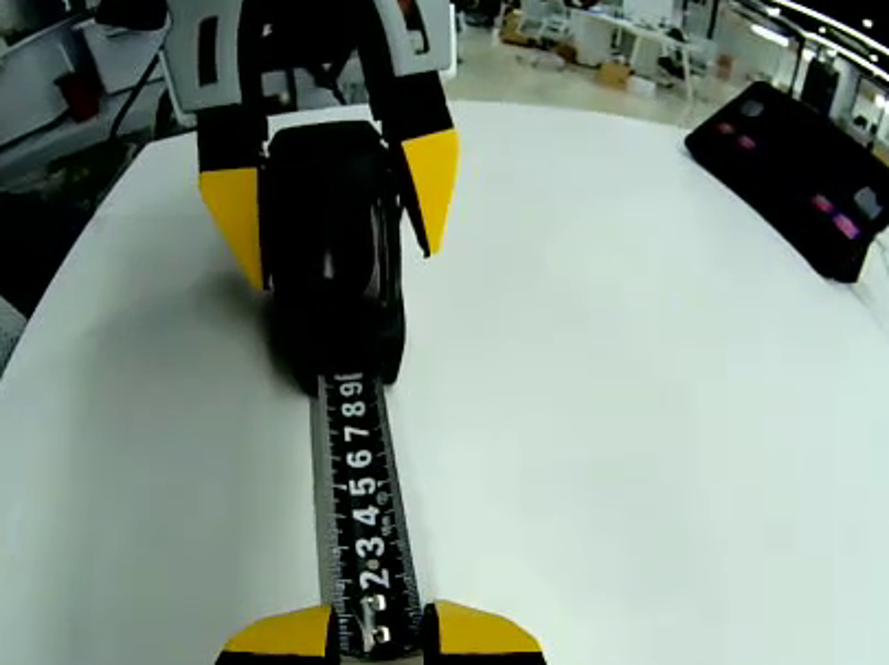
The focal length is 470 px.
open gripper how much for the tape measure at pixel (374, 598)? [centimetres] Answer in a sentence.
The tape measure at pixel (374, 598) is roughly 2.5 cm across.
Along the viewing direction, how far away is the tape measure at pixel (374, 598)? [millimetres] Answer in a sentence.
The estimated depth of the tape measure at pixel (374, 598) from the camera is 116 mm.
